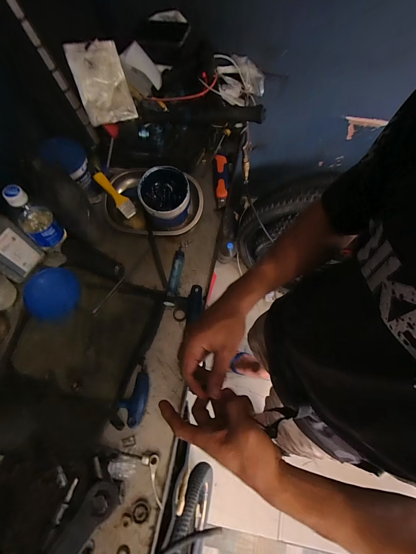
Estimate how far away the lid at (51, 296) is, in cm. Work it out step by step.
Edges: (22, 294), (80, 294)
Real size parallel to the image plane ≈ 11.5 cm
Apparent size = 80 - 22 = 58 px
Focal length ≈ 260 px
Distance from the camera = focal length * real size / apparent size = 260 * 11.5 / 58 = 51.6 cm
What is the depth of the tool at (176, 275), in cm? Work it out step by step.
Edges: (180, 247), (172, 297)
Real size parallel to the image plane ≈ 10.7 cm
Apparent size = sqrt((180 - 172)^2 + (297 - 247)^2) = 51 px
Distance from the camera = focal length * real size / apparent size = 260 * 10.7 / 51 = 54.5 cm
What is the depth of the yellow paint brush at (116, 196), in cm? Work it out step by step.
Edges: (95, 172), (134, 216)
Real size parallel to the image plane ≈ 12.8 cm
Apparent size = sqrt((134 - 95)^2 + (216 - 172)^2) = 59 px
Distance from the camera = focal length * real size / apparent size = 260 * 12.8 / 59 = 56.4 cm
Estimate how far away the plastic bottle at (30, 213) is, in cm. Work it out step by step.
Edges: (3, 188), (61, 245)
Real size parallel to the image plane ≈ 15.4 cm
Apparent size = sqrt((61 - 3)^2 + (245 - 188)^2) = 81 px
Distance from the camera = focal length * real size / apparent size = 260 * 15.4 / 81 = 49.4 cm
